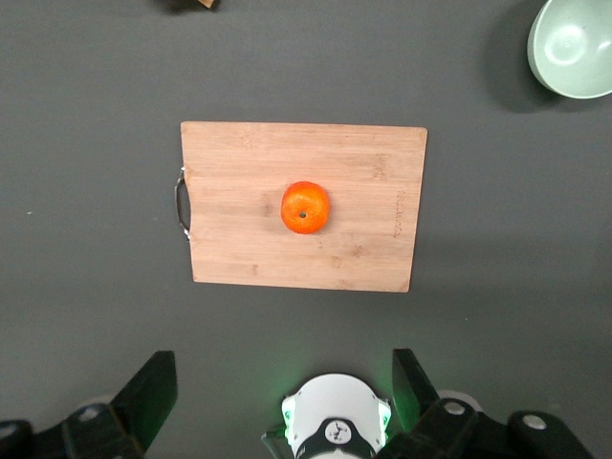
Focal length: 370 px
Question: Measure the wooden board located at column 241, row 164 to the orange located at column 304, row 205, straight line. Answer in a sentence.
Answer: As the crow flies, the wooden board located at column 241, row 164 to the orange located at column 304, row 205 is 11.5 cm.

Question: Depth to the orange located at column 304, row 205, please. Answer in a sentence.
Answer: The orange located at column 304, row 205 has a depth from the camera of 47.0 cm.

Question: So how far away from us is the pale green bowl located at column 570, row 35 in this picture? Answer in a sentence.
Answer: In camera coordinates, the pale green bowl located at column 570, row 35 has a depth of 44.7 cm.

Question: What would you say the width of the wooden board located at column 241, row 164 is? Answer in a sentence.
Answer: The physical width of the wooden board located at column 241, row 164 comes out to 32.4 cm.

